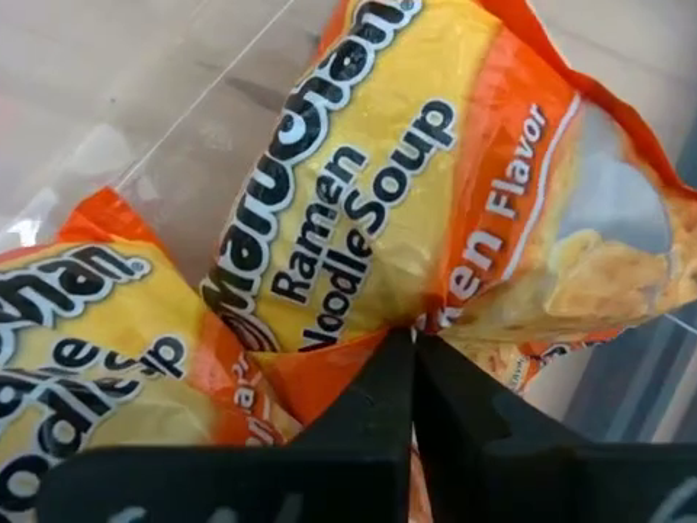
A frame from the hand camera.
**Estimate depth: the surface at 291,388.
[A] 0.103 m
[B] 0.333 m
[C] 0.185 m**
A

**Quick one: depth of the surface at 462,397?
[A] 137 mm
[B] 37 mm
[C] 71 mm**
C

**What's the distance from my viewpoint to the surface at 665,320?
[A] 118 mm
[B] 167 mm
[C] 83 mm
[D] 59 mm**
B

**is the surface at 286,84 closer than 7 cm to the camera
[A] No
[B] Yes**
A

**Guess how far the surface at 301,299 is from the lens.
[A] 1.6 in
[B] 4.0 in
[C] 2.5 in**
B

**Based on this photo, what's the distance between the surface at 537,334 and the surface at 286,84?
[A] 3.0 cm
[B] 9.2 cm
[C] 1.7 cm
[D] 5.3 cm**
B

